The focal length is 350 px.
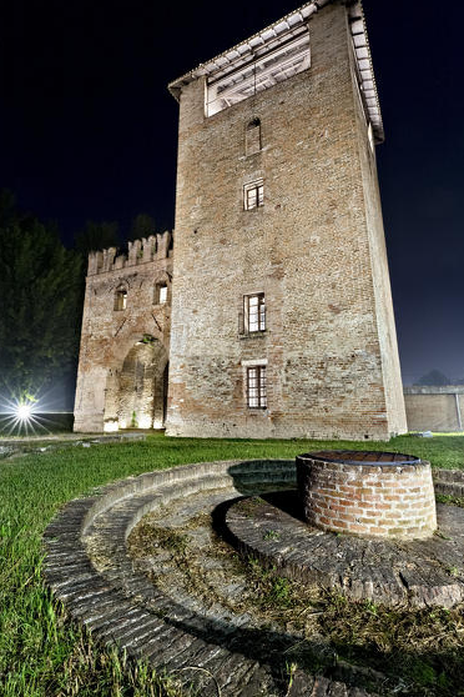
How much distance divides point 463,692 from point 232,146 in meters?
16.3

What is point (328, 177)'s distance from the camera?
11.8 meters

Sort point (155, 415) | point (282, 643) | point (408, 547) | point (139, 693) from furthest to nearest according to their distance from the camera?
point (155, 415), point (408, 547), point (282, 643), point (139, 693)

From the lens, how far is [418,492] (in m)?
3.24

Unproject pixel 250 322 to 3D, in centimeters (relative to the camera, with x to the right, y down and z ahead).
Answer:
(67, -96, 1289)

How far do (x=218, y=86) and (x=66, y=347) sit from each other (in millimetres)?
15837

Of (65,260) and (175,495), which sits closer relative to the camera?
(175,495)

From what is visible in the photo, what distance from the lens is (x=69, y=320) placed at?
20491 mm

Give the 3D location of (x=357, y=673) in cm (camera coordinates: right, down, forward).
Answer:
(62, 161, 176)

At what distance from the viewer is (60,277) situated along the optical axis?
19.8 meters

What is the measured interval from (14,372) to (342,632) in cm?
1993

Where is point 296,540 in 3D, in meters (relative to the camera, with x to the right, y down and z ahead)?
(0.58, 1.72, 3.18)

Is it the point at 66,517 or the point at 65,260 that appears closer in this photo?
the point at 66,517

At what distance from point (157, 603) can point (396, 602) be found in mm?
1591

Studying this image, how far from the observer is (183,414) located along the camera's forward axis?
527 inches

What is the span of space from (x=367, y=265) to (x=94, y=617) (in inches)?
429

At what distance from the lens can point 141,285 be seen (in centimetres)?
1804

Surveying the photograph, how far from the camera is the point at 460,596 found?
2435mm

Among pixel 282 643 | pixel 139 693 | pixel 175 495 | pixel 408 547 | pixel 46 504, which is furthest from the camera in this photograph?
pixel 175 495

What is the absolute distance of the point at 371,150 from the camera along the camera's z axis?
51.6ft

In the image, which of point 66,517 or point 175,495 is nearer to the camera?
point 66,517

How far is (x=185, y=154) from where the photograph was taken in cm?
1557

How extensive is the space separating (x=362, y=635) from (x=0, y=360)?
791 inches
